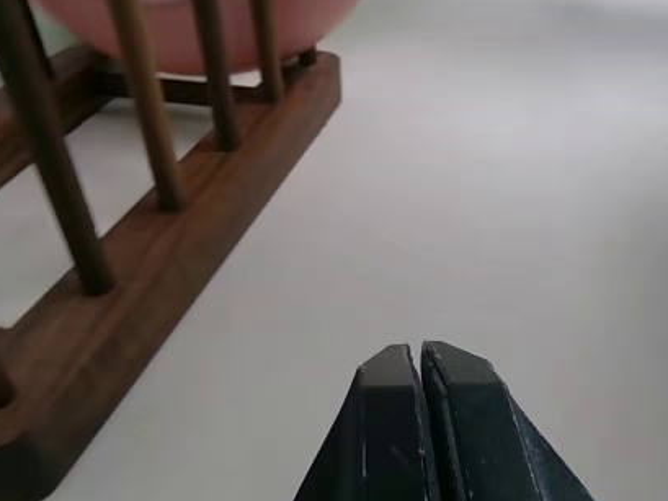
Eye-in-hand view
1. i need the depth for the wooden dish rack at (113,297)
Approximately 15.7 centimetres.
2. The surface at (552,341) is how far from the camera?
The depth is 16.6 centimetres.
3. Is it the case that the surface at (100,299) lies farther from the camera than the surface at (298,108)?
no
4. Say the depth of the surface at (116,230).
It's roughly 18.2 centimetres from the lens.
